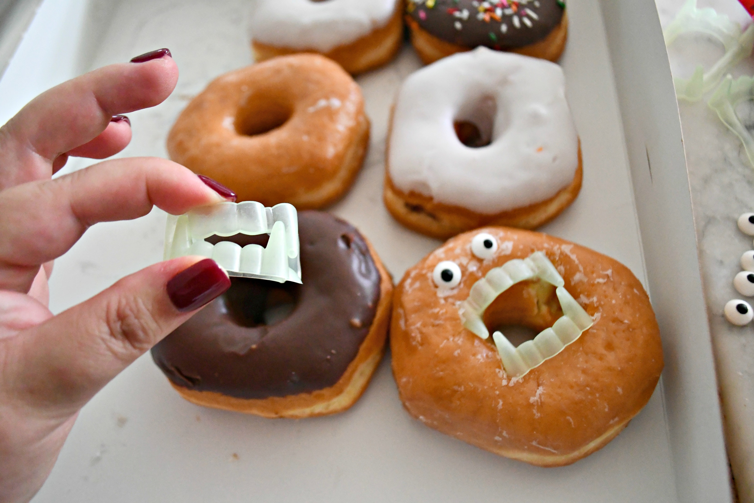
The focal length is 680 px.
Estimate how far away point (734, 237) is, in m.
0.221
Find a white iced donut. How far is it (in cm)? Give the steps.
Pixel: (491, 148)
Edges: (386, 185), (568, 109)
Size in the image = √((568 - 386)² + (185 - 109)²) = 197 px
True size ≈ 8.2 cm
Distance from the camera = focal length · true size / size in the image = 680 · 8.2 / 197 = 28.3 cm
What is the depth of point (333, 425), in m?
0.261
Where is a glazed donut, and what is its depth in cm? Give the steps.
Pixel: (530, 374)
Edges: (392, 317), (659, 374)
Size in the image = √((659 - 392)² + (374 - 317)²) = 273 px
True size ≈ 9.4 cm
Distance from the camera = focal length · true size / size in the image = 680 · 9.4 / 273 = 23.4 cm
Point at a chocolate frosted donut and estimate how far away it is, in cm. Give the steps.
Pixel: (287, 331)
Edges: (183, 394), (384, 272)
Size in the image = √((384 - 183)² + (394 - 272)²) = 235 px
True size ≈ 8.6 cm
Distance from the camera = focal length · true size / size in the image = 680 · 8.6 / 235 = 24.9 cm
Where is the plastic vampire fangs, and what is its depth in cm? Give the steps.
Pixel: (240, 223)
Edges: (167, 228), (297, 247)
Size in the image = √((297 - 167)² + (247 - 228)²) = 131 px
True size ≈ 3.6 cm
Distance from the camera = focal length · true size / size in the image = 680 · 3.6 / 131 = 18.7 cm
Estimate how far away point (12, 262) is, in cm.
19.5
